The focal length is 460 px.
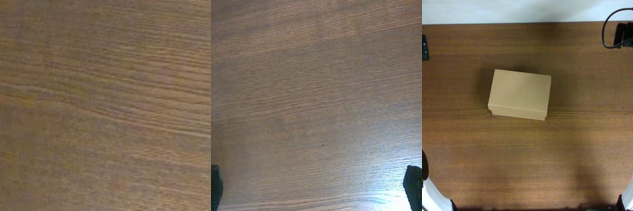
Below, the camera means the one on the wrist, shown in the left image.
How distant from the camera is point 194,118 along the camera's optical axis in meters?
0.345

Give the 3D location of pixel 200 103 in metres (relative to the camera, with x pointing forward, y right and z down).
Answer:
(0.345, 0.072, -0.002)

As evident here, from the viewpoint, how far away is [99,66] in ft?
1.253

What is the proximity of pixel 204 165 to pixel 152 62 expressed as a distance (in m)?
0.091

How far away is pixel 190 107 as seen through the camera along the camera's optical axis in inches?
13.69

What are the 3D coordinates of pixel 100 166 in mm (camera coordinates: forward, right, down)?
(368, -2, 48)

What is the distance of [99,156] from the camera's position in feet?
1.212

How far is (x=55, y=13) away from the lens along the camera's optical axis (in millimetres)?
404

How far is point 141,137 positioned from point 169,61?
2.49 inches

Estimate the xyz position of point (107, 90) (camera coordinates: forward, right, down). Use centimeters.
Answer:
(37.6, 0.3, -1.1)

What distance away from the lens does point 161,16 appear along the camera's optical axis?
0.369 metres

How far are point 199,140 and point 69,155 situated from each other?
0.105 metres

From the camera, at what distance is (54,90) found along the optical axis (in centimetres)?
39.4

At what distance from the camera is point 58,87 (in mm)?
393

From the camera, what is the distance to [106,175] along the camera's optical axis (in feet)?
1.197
